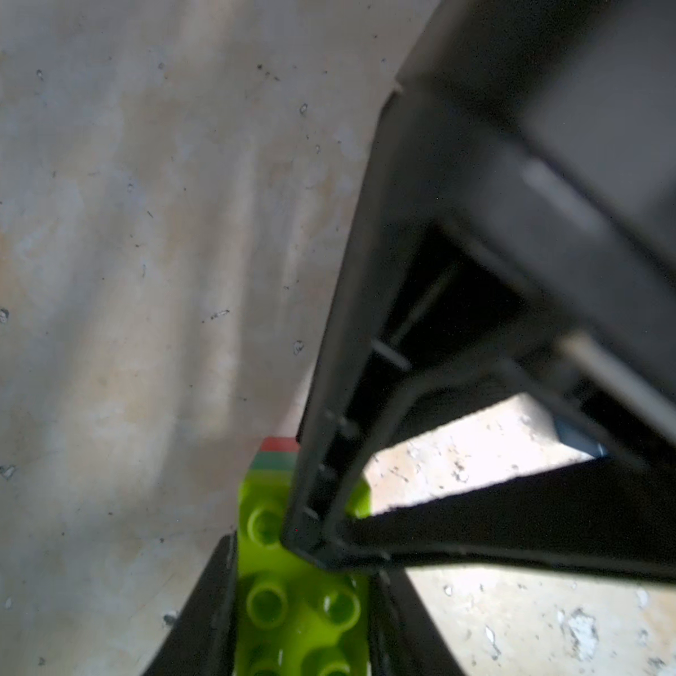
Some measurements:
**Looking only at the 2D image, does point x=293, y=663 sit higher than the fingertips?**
No.

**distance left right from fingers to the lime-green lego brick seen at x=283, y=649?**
Left by 0.006m.

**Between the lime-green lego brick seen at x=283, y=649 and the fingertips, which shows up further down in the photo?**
The lime-green lego brick seen at x=283, y=649.

